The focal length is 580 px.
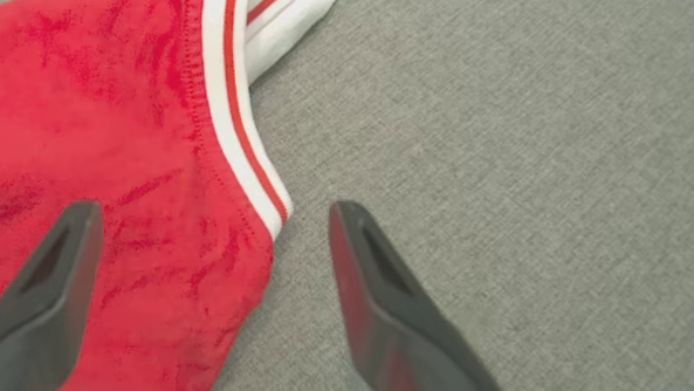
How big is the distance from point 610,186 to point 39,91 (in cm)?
20.3

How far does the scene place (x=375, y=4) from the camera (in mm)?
267

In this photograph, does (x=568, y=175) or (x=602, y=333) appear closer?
(x=602, y=333)

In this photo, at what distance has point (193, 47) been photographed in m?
0.19

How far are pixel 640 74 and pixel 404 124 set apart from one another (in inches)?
3.87

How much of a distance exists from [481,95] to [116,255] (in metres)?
0.16

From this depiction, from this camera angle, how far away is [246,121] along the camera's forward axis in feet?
0.64

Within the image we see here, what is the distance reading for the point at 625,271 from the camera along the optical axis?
22.0cm

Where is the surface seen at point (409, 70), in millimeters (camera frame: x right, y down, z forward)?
(24, -52, 249)

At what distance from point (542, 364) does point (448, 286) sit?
3.6 centimetres

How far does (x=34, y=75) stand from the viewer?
168mm

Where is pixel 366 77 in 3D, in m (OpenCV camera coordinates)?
(0.007, -0.049, 0.245)

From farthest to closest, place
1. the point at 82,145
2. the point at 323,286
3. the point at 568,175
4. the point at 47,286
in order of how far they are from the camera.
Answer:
the point at 568,175 → the point at 323,286 → the point at 82,145 → the point at 47,286

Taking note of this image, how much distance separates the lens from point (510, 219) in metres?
0.22

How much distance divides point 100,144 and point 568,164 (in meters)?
0.17

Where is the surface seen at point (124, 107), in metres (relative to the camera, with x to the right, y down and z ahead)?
(-0.073, -0.030, 0.180)

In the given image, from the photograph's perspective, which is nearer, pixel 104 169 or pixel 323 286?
pixel 104 169

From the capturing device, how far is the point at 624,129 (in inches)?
9.70

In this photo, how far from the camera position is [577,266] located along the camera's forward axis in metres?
0.22

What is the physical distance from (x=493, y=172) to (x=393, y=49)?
0.07m

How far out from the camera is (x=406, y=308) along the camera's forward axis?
0.265 feet

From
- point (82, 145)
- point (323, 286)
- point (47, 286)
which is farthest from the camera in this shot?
point (323, 286)

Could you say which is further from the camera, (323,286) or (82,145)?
(323,286)
